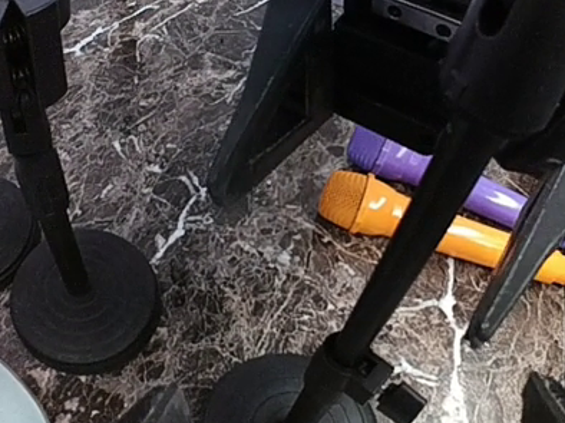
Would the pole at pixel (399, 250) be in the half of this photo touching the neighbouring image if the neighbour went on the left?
no

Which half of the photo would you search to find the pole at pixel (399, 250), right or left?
right

